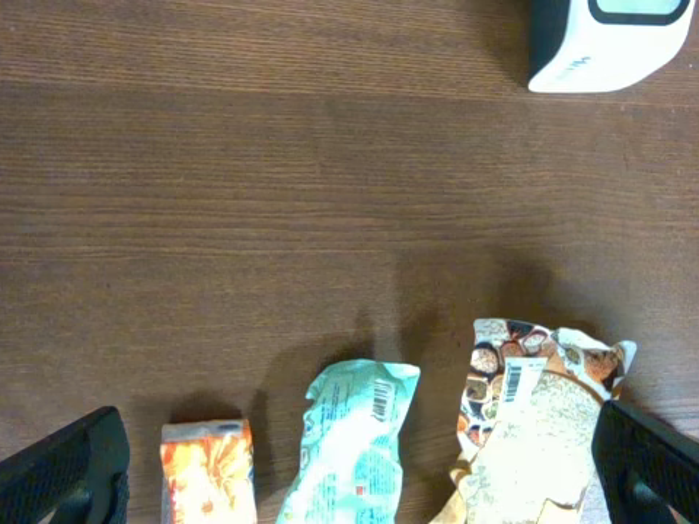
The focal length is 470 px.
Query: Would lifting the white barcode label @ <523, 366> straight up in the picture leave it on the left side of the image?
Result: No.
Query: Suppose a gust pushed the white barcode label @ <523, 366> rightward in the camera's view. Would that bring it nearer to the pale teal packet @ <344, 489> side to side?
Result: No.
